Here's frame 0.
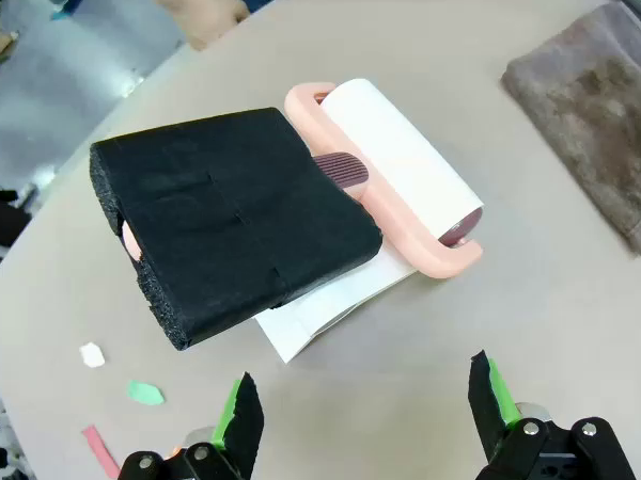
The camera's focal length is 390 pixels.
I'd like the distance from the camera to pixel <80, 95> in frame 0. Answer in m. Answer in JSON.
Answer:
{"estimate_m": 1.362}
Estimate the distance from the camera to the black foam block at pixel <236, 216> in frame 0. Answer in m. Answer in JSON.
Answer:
{"estimate_m": 0.129}
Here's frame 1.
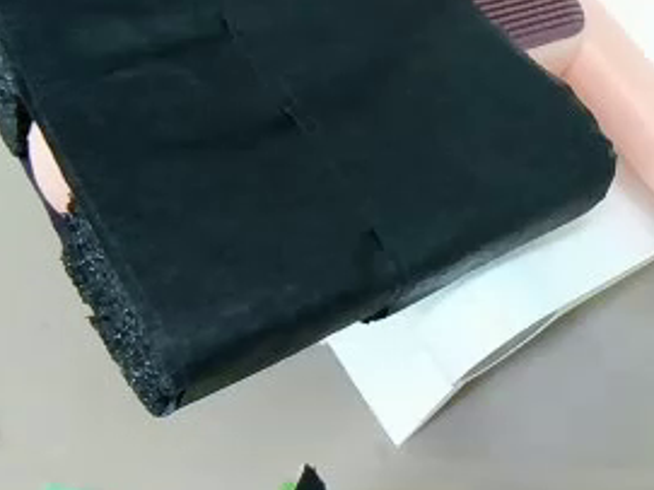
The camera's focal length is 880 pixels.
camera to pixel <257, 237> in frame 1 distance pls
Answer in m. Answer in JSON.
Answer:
{"estimate_m": 0.119}
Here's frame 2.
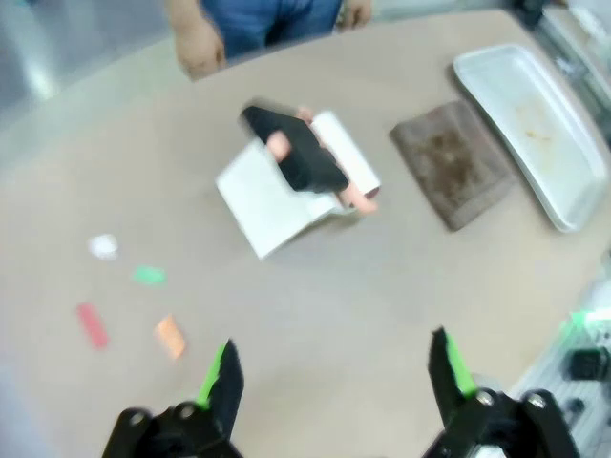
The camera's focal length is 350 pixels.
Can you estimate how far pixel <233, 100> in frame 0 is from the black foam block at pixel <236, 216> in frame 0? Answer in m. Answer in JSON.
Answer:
{"estimate_m": 0.191}
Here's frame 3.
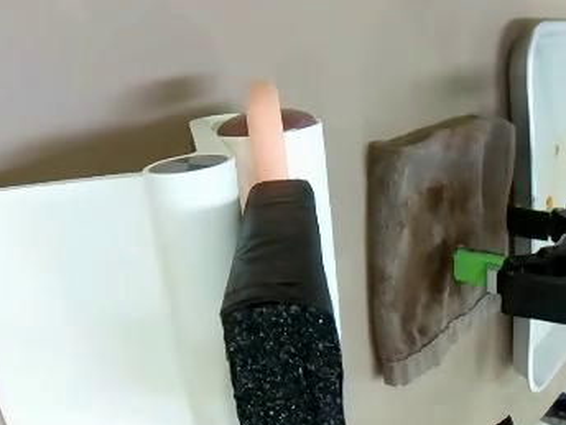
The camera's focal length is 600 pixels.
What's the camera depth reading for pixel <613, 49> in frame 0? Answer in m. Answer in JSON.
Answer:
{"estimate_m": 0.214}
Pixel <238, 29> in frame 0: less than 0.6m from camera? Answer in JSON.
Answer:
{"estimate": true}
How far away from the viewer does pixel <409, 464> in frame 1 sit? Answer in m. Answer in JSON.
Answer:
{"estimate_m": 0.245}
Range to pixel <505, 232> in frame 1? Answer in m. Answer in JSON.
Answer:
{"estimate_m": 0.135}
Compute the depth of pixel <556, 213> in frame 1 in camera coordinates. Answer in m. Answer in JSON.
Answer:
{"estimate_m": 0.141}
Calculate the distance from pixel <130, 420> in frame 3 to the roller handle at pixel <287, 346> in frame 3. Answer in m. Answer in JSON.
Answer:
{"estimate_m": 0.120}
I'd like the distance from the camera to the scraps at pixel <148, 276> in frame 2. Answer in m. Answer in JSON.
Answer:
{"estimate_m": 0.339}
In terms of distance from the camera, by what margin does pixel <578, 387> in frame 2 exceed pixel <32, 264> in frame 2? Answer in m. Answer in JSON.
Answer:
{"estimate_m": 0.268}
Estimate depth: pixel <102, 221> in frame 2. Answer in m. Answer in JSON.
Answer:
{"estimate_m": 0.342}
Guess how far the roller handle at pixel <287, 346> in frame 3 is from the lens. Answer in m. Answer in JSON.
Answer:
{"estimate_m": 0.106}
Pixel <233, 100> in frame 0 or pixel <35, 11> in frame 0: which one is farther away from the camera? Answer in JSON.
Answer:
{"estimate": "pixel <35, 11> in frame 0"}
